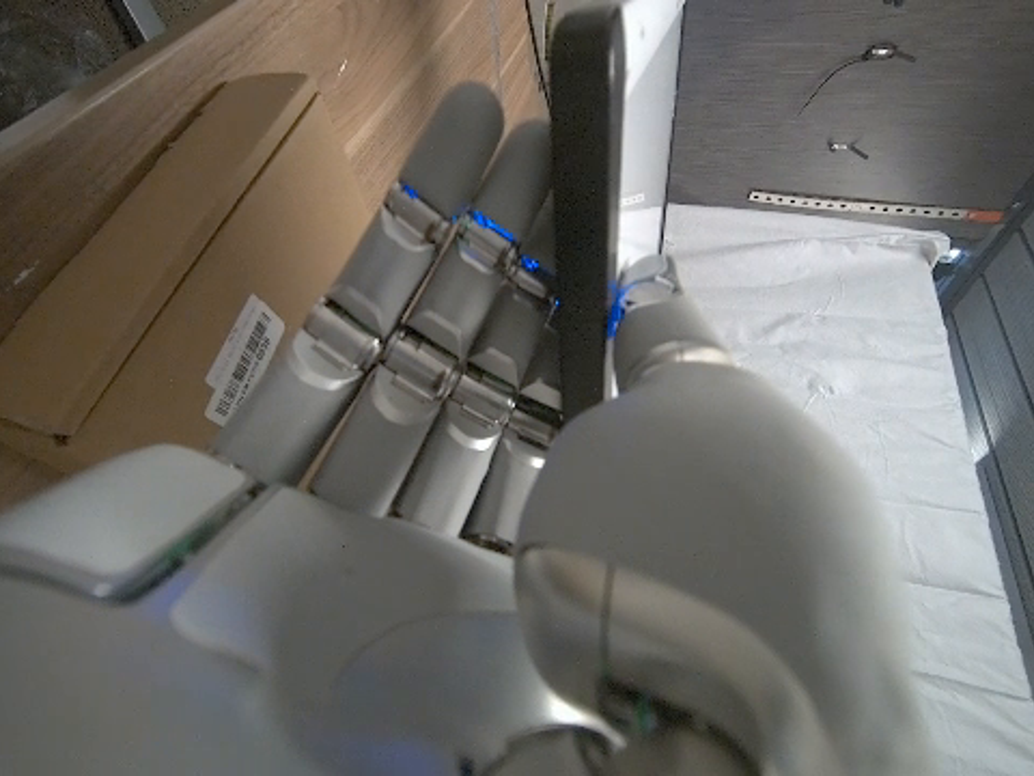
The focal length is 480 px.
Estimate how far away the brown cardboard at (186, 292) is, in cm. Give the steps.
True size: about 21.7 cm
Edges: (47, 462), (326, 122)
Apparent size = sqrt((326 - 47)^2 + (462 - 122)^2) = 440 px
Depth = focal length * true size / apparent size = 480 * 21.7 / 440 = 23.7 cm
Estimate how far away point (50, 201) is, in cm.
22.3
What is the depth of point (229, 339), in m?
0.24
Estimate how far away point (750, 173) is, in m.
2.17
